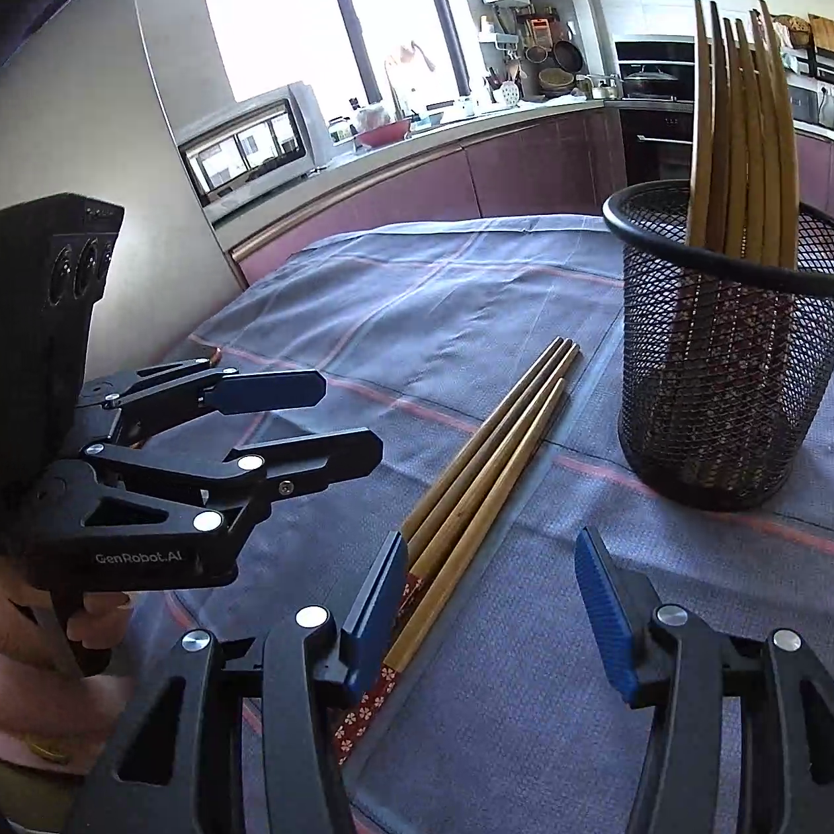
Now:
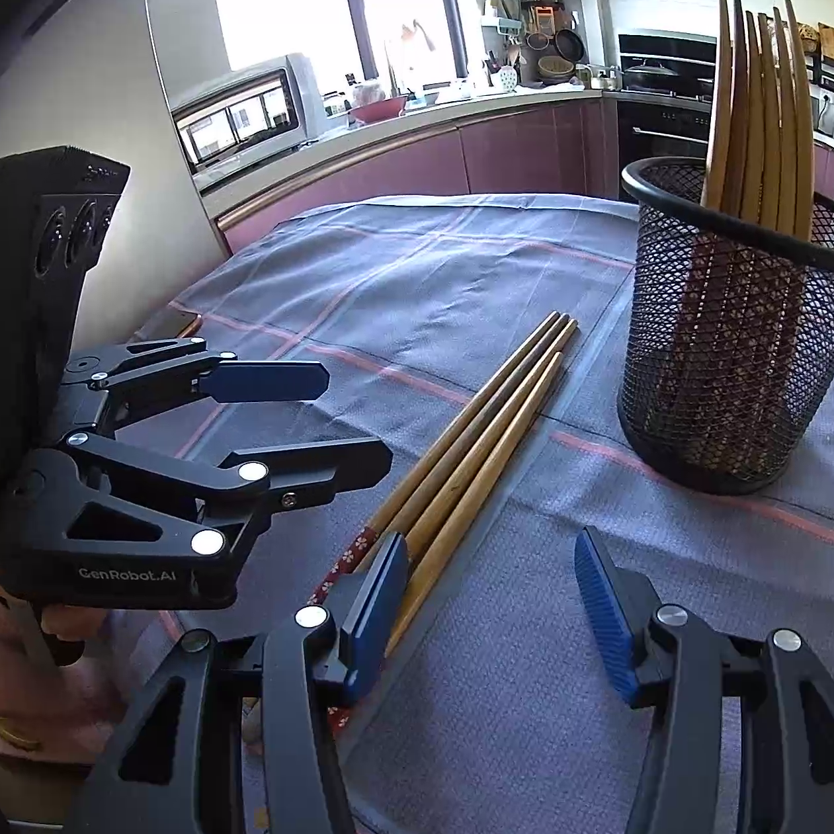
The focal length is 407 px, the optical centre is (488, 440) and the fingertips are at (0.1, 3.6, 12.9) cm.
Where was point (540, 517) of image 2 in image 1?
[543, 540]
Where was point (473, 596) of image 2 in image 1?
[481, 616]
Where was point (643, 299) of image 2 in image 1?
[634, 329]
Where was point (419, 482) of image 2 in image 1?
[430, 509]
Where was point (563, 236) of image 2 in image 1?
[566, 258]
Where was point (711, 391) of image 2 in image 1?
[704, 415]
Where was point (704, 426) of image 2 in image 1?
[697, 448]
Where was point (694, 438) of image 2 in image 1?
[689, 459]
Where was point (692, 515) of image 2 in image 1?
[691, 533]
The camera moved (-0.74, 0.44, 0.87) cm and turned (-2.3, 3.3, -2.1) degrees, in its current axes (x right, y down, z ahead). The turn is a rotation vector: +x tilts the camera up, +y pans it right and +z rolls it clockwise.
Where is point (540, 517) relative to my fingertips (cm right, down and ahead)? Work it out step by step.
Match in image 1: (543, 540)
Lens distortion: small
With the camera's turn undone = (543, 540) rotated by (2.3, -3.3, 2.1) degrees = (516, 524)
Disparity in x = 516 - 540 = -24 px
Pixels from centre = 516 - 488 = 28 px
Depth = (focal length * move right - pixels from centre * move ahead) / disparity = (407 * (-0.74) - 28 * 0.87) / (-24) = (-301.18 - 24.36) / (-24) = -325.54 / (-24) = 13.6 cm
Right of the camera = (x - centre x) * depth / focal length = (540 - 488) * 13.6 / 407 = 1.7 cm
Down from the camera = (y - centre y) * depth / focal length = (517 - 440) * 13.6 / 407 = 2.6 cm
Offset = (right, down, depth) - fingertips = (1.7, 2.6, 13.6) - (0.1, 3.6, 12.9) = (1.6, -1.0, 0.7) cm
Is that point where the fingertips would close? maybe
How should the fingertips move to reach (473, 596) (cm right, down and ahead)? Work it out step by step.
Match in image 1: (481, 616)
Lens distortion: small
With the camera's turn undone = (481, 616) rotated by (2.3, -3.3, 2.1) degrees = (452, 597)
Disparity in x = 452 - 473 = -21 px
Pixels from centre = 452 - 488 = -36 px
Depth = (focal length * move right - pixels from centre * move ahead) / disparity = (407 * (-0.74) - (-36) * 0.87) / (-21) = (-301.18 - (-31.32)) / (-21) = -269.86 / (-21) = 12.9 cm
Right of the camera ~ -0.5 cm
Down from the camera ~ 5.2 cm
Offset = (right, down, depth) - fingertips = (-0.5, 5.2, 12.9) - (0.1, 3.6, 12.9) = (-0.6, 1.6, 0.0) cm
Is that point where the fingertips would close? maybe
